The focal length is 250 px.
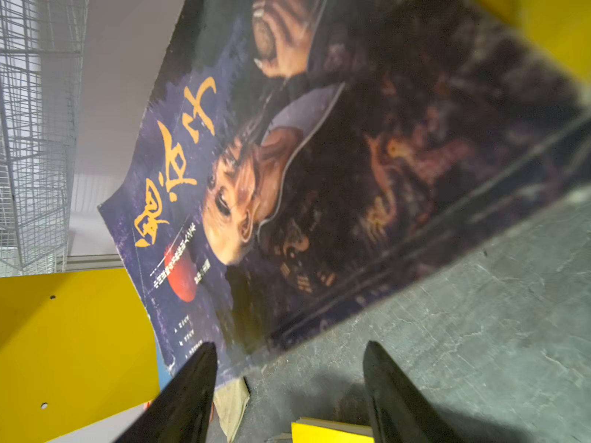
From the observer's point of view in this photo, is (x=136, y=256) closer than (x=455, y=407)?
Yes

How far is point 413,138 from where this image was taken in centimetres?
5.4

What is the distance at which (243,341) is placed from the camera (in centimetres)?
10.9

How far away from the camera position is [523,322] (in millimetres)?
195

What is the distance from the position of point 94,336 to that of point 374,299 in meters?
0.458

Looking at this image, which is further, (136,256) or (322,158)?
(136,256)

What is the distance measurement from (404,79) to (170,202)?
0.421 ft

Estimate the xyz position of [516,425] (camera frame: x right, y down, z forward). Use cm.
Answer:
(16.7, 14.5, 19.8)

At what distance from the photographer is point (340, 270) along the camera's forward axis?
0.227 ft

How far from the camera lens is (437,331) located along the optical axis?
9.35 inches

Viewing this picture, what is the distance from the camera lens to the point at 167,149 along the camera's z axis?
13.1 centimetres

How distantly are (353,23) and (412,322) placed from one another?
0.259m

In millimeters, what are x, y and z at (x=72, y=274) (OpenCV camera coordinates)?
(-349, 77, 383)

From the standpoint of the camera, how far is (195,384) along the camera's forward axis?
0.259 ft

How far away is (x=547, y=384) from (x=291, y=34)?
0.267 m

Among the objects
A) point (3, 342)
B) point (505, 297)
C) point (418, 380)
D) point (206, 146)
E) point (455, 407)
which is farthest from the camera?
point (3, 342)

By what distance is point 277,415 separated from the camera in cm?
40.1

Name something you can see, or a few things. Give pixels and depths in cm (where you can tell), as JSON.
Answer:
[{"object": "dark purple book", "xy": [276, 192], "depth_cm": 8.4}, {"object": "yellow shelf panel", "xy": [27, 345], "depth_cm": 31.8}, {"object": "white wire rack", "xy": [7, 114]}]
